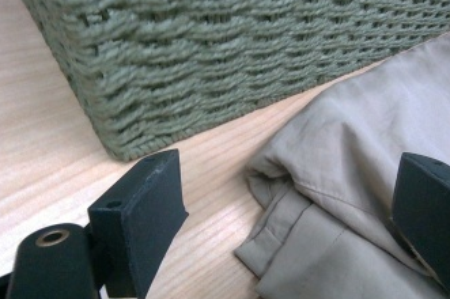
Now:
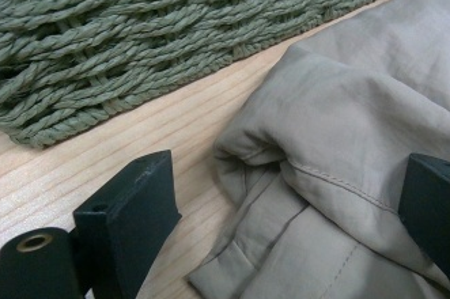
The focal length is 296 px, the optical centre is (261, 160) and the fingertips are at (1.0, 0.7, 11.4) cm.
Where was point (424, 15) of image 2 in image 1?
[387, 87]
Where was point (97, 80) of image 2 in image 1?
[173, 117]
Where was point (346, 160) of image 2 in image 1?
[330, 178]
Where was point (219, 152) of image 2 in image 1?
[252, 172]
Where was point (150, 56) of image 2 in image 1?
[208, 103]
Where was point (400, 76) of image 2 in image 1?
[372, 125]
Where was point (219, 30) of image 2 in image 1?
[252, 88]
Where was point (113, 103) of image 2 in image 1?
[178, 133]
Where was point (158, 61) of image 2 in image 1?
[211, 107]
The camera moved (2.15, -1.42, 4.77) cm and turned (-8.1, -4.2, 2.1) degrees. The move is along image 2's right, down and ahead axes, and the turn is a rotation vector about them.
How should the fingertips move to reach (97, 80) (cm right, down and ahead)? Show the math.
Same point in image 1: (173, 117)
Lens distortion: small
Without the rotation = (173, 117) rotated by (8.1, 4.2, -2.1) degrees = (192, 77)
Parallax in x = 192 - 97 = 95 px
Pixels from centre = 192 - 261 = -69 px
Depth = (focal length * move right - pixels from centre * move ahead) / parallax = (296 * 2.15 - (-69) * 4.77) / 95 = (636.4 - (-329.13)) / 95 = 965.53 / 95 = 10.2 cm
Right of the camera = (x - centre x) * depth / focal length = (97 - 261) * 10.2 / 296 = -5.7 cm
Down from the camera = (y - centre y) * depth / focal length = (80 - 160) * 10.2 / 296 = -2.8 cm
From the fingertips = (right, down, depth) - fingertips = (-5.7, -2.8, 10.2) - (1.0, 0.7, 11.4) = (-6.7, -3.5, -1.2) cm
Between the fingers? no
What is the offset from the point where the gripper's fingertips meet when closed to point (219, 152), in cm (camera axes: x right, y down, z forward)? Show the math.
Same point in image 1: (252, 172)
Lens distortion: small
Without the rotation = (252, 172) rotated by (8.1, 4.2, -2.1) degrees = (273, 130)
Parallax in x = 273 - 219 = 54 px
Pixels from centre = 273 - 261 = 12 px
Depth = (focal length * move right - pixels from centre * move ahead) / parallax = (296 * 2.15 - 12 * 4.77) / 54 = (636.4 - 57.24) / 54 = 579.16 / 54 = 10.7 cm
Right of the camera = (x - centre x) * depth / focal length = (219 - 261) * 10.7 / 296 = -1.5 cm
Down from the camera = (y - centre y) * depth / focal length = (152 - 160) * 10.7 / 296 = -0.3 cm
From the fingertips = (right, down, depth) - fingertips = (-1.5, -0.3, 10.7) - (1.0, 0.7, 11.4) = (-2.5, -1.0, -0.7) cm
Between the fingers? maybe
